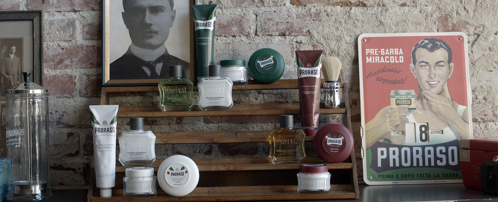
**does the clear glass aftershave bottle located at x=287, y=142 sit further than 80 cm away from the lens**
Yes.

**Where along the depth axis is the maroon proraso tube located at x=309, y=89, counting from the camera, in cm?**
100.2 cm.

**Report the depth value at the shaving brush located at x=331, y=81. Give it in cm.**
104.3 cm.

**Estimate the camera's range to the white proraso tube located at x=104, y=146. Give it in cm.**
95.9 cm.

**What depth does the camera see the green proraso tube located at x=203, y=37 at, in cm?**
104.8 cm.

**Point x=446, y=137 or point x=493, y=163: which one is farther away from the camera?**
Point x=446, y=137.

